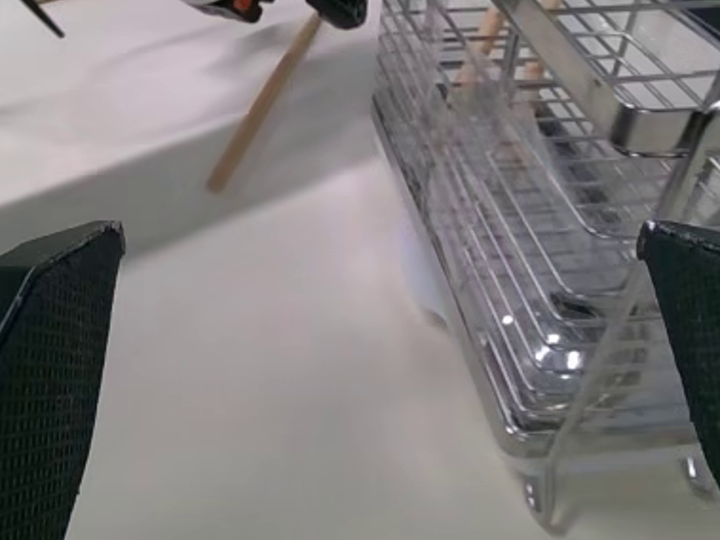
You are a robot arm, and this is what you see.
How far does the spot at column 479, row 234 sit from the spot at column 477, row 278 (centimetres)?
1.9 centimetres.
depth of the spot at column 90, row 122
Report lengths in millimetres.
389 millimetres.
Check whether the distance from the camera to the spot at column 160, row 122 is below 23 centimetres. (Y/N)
N.
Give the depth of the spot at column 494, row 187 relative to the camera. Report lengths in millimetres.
257 millimetres.
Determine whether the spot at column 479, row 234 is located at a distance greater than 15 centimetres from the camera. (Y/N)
Y.
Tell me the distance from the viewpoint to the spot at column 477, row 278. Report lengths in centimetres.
28.2 centimetres.
